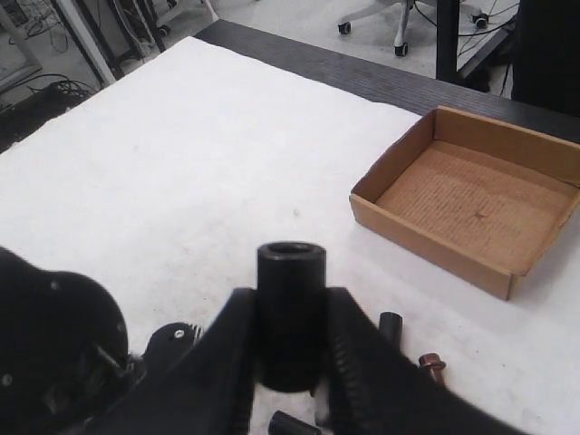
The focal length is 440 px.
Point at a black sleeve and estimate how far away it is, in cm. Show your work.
Location: (290, 273)
Edges: (290, 241), (290, 391)
Size in the image = 391 − 241 = 150 px
Real size ≈ 3.6 cm
Depth = focal length × real size ÷ size in the image = 440 × 3.6 ÷ 150 = 10.6 cm
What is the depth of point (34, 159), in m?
0.647
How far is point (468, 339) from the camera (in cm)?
34.3
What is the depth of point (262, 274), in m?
0.107
